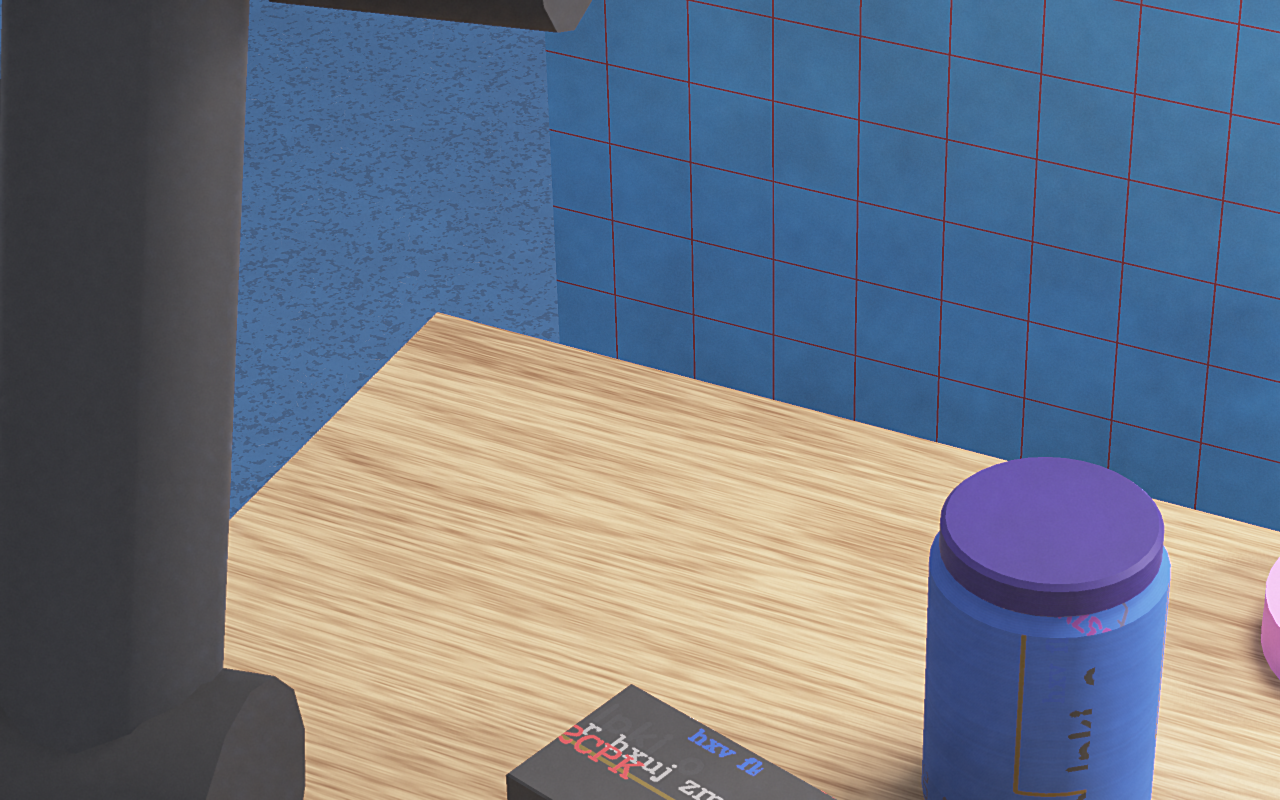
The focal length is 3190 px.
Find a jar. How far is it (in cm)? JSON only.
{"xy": [1044, 636], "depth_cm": 113.7}
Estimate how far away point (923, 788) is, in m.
1.230
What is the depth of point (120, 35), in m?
0.924
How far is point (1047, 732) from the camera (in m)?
1.161
